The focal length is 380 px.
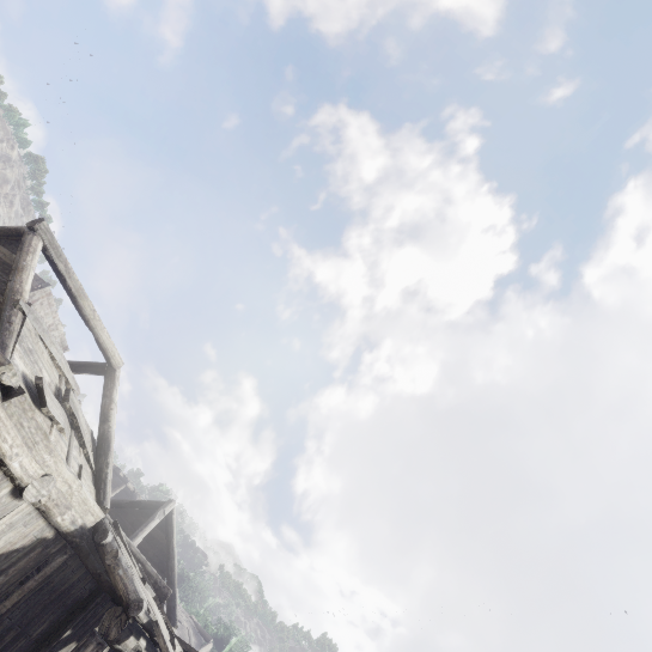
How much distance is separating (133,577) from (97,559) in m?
1.78

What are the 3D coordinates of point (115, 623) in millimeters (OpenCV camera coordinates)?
(-4373, 6202, 7702)

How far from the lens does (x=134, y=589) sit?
8.08 meters

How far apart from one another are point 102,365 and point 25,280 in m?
5.01

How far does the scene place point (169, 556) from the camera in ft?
54.2

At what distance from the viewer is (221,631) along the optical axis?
112 ft

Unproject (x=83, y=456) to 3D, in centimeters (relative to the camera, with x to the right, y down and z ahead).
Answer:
(-590, 320, 920)

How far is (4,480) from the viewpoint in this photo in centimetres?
687

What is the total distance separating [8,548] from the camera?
742 cm

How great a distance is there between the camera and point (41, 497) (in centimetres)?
747

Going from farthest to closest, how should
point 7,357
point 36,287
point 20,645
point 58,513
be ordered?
point 36,287 → point 20,645 → point 58,513 → point 7,357

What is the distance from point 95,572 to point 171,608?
7.54m

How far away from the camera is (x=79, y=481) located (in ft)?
27.1

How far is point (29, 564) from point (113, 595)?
11.8 feet

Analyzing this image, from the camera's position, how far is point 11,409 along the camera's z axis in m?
6.55

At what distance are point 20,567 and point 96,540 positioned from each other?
1.36m

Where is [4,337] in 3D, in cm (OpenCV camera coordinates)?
(-585, 25, 699)

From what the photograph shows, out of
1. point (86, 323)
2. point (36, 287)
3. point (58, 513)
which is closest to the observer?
point (58, 513)

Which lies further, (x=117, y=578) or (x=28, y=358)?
(x=117, y=578)

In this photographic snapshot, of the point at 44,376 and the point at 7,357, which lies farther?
the point at 44,376

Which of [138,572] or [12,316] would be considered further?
[138,572]

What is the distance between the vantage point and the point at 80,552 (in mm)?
8847

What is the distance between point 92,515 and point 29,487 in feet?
7.13
